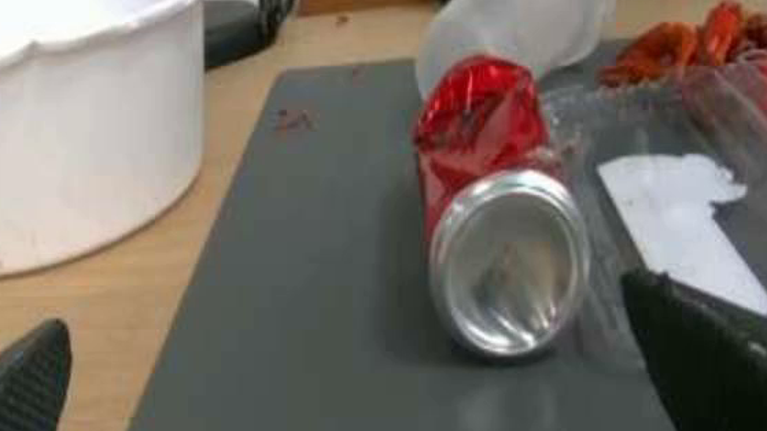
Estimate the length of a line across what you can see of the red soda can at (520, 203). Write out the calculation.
True size: about 5.0 cm
Opposite edges: (424, 214), (573, 198)
Size in the image = sqrt((573 - 424)^2 + (214 - 198)^2) = 150 px
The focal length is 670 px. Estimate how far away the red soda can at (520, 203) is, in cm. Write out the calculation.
Distance = focal length * true size / size in the image = 670 * 5.0 / 150 = 22.3 cm
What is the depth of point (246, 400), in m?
0.25
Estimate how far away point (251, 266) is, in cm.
32.6
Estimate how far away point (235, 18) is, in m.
0.65
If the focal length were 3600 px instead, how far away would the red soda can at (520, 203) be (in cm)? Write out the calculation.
Distance = focal length * true size / size in the image = 3600 * 5.0 / 150 = 120.0 cm
